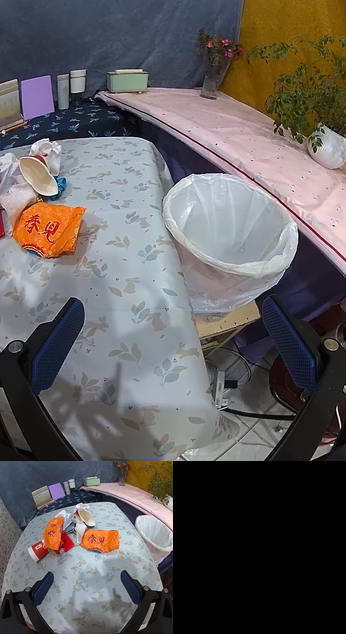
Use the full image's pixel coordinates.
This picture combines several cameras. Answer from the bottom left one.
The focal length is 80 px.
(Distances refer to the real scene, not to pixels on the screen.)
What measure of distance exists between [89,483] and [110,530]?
0.874 m

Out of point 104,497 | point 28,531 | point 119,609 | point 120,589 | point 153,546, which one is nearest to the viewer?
point 119,609

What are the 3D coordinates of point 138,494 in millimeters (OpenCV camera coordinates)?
(532, -546, 578)

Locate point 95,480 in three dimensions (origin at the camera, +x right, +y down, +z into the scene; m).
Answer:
(0.106, -0.822, 0.745)

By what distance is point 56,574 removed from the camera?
0.237 metres

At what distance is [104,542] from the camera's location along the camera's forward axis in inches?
10.71

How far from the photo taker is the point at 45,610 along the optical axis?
163 millimetres

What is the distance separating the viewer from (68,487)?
831mm

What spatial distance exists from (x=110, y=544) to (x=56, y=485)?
1.034 meters

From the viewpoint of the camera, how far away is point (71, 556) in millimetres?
273

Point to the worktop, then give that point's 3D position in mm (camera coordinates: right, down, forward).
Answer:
[86, 567], at (0, 60, 240)

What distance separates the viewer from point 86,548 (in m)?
0.275

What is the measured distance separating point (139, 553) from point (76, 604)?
25.2cm

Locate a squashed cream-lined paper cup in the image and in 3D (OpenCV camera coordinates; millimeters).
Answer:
(87,517), at (5, -111, 293)

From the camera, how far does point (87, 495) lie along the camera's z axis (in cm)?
76.5

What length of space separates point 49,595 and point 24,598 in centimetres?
18.3

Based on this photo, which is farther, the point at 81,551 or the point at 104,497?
the point at 104,497

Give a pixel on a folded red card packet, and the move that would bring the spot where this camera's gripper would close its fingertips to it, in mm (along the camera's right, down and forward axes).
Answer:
[66,542], offset (-76, -54, 176)

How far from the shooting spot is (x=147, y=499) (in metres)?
0.485

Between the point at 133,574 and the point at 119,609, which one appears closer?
the point at 119,609
